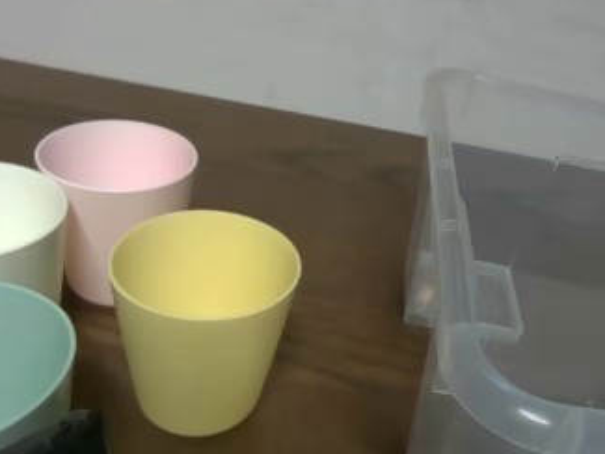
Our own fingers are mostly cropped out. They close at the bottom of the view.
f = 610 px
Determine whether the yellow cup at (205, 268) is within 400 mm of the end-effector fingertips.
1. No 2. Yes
2. Yes
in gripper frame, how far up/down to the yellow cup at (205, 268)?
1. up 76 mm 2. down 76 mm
2. down 76 mm
